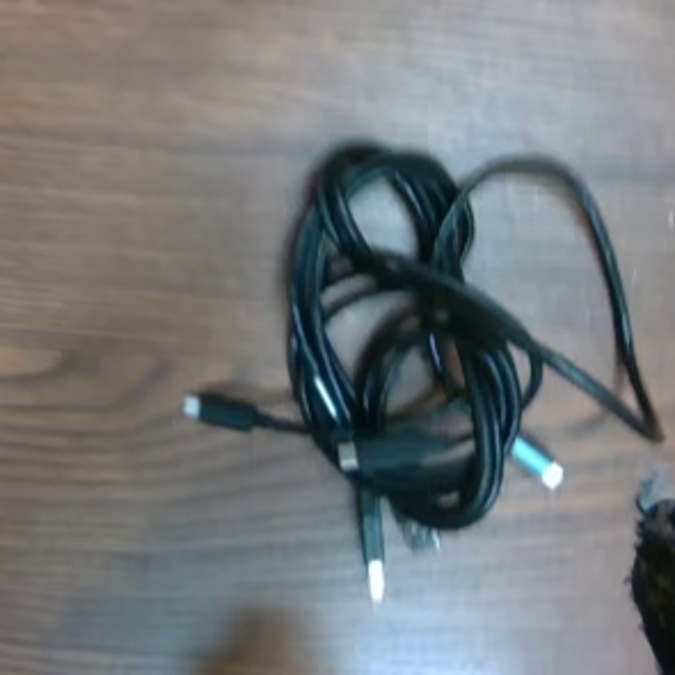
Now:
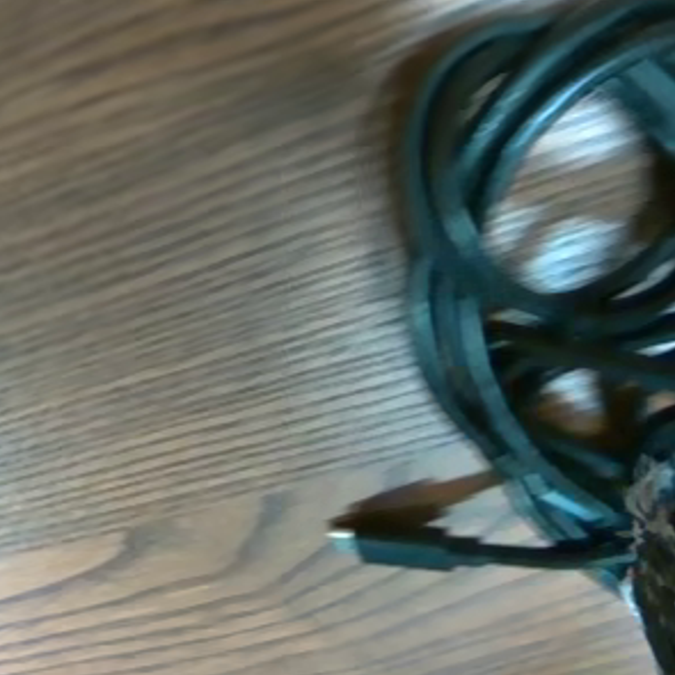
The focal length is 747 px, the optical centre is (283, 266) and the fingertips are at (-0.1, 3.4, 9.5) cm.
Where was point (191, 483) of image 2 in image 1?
[124, 332]
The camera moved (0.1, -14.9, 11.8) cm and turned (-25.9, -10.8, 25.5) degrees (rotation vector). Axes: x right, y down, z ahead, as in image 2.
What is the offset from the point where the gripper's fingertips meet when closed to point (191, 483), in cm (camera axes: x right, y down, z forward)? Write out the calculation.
Match in image 1: (124, 332)
Lens distortion: small
Corrected for the turn = (124, 332) rotated by (25.9, 10.8, -25.5) degrees = (229, 29)
Disparity in y = 29 - 483 = -454 px
Pixels from centre = 29 - 266 = -237 px
Depth = (focal length · move down - pixels from centre · move ahead) / disparity = (747 · (-14.9) - (-237) · 11.8) / (-454) = (-11130.3 - (-2796.6)) / (-454) = -8333.7 / (-454) = 18.4 cm
Right of the camera = (x - centre x) · depth / focal length = (191 - 283) · 18.4 / 747 = -2.3 cm
Down from the camera = (y - centre y) · depth / focal length = (483 - 266) · 18.4 / 747 = 5.3 cm
Offset = (right, down, depth) - fingertips = (-2.3, 5.3, 18.4) - (-0.1, 3.4, 9.5) = (-2.2, 1.9, 8.9) cm
Between the fingers? no
